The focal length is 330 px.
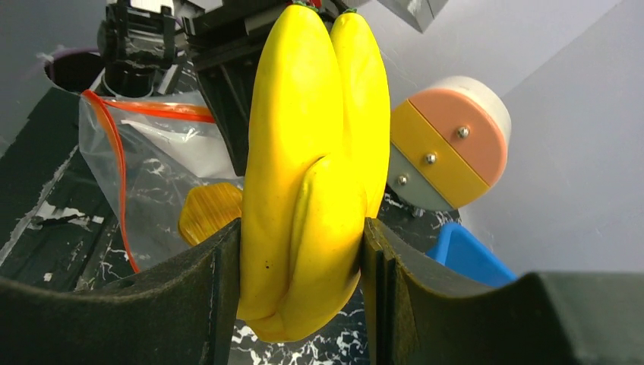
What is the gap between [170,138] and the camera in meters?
0.235

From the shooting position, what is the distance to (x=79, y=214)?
1.225ft

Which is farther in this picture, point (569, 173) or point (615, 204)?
point (569, 173)

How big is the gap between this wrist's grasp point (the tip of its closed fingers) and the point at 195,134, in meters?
0.138

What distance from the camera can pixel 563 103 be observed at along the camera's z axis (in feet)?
2.396

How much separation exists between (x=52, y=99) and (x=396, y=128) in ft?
1.752

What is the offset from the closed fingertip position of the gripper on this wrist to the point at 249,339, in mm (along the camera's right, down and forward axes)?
(-80, 169, 248)

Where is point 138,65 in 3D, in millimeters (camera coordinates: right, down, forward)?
(-234, -154, 416)

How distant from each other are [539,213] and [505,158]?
22.5cm

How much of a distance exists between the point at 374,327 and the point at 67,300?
0.102 m

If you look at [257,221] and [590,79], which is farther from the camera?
[590,79]

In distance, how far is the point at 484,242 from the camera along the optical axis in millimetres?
779

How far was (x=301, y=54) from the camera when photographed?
4.27 inches

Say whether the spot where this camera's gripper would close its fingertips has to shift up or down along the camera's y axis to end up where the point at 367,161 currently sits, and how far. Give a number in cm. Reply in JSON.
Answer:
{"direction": "up", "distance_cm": 2.7}

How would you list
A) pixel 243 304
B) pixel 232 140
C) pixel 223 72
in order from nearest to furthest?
pixel 243 304
pixel 223 72
pixel 232 140

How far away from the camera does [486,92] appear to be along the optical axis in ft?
2.064

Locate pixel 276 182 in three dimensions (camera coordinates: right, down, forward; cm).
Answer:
(-1.6, -0.1, 11.1)

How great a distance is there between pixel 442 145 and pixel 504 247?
317 millimetres

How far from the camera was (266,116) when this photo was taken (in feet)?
0.353

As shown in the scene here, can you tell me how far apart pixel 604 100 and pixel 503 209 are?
291 millimetres

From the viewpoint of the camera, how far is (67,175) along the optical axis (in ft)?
1.275

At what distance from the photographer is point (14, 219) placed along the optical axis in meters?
0.337

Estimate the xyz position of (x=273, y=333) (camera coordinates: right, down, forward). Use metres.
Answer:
(-0.022, 0.065, 0.146)

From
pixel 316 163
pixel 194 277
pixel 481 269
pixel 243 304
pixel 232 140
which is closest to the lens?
pixel 194 277

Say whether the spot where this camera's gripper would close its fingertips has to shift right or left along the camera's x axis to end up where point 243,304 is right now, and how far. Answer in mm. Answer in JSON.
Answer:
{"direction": "left", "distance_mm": 24}

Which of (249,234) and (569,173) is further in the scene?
(569,173)

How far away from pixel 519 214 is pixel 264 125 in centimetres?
77.9
